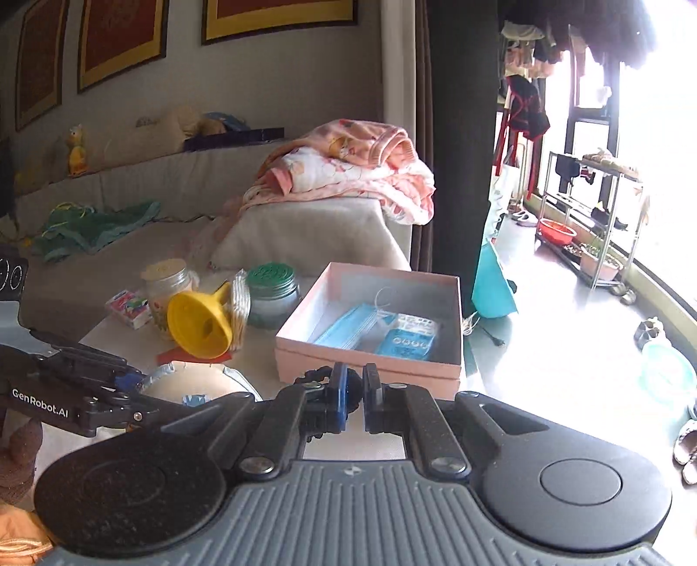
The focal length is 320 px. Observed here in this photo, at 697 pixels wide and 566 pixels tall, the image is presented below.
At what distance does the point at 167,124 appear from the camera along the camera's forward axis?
1.017 m

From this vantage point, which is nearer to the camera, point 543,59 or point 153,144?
point 153,144

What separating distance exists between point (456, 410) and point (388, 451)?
242 mm

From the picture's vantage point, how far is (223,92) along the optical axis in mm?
1154

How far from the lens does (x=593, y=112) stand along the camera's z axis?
179.2 cm

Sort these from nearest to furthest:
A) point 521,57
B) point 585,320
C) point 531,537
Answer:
point 531,537
point 585,320
point 521,57

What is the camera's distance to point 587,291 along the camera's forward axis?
5.407 ft

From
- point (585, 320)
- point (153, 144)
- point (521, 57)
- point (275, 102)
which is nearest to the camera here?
point (153, 144)

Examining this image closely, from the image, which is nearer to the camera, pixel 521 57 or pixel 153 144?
pixel 153 144

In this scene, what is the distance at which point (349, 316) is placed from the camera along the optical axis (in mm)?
476

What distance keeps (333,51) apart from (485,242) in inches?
39.87

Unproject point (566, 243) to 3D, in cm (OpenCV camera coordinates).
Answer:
(169.7, -40.2, 214.8)

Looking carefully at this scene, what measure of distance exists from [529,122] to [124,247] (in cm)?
173.3

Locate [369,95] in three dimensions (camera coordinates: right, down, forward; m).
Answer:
(0.068, -0.801, 1.139)

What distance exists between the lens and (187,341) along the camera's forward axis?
15.64 inches

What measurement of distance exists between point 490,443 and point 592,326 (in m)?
1.757

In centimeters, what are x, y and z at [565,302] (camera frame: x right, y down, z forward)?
(118.8, 4.7, 153.4)

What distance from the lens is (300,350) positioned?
33.5cm

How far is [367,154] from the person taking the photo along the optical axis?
22.02 inches

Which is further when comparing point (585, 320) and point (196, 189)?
point (585, 320)

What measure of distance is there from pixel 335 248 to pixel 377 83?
2.050 feet

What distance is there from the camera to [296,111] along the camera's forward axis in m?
1.197

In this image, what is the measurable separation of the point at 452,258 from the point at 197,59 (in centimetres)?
142.1
